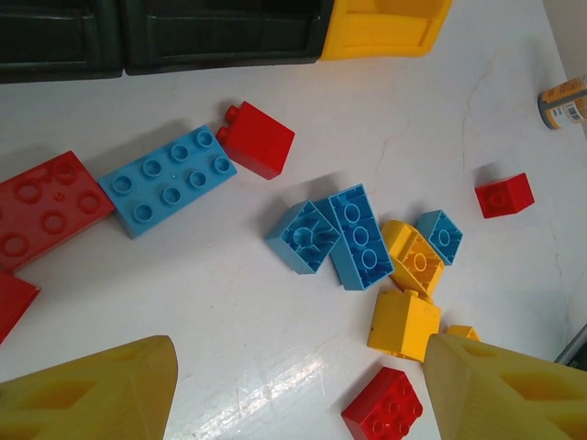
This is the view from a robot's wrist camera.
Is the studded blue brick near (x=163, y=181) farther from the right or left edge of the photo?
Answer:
right
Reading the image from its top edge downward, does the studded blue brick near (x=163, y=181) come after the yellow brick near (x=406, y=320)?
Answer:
no
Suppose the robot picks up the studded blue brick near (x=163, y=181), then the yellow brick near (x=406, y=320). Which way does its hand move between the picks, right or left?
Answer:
right
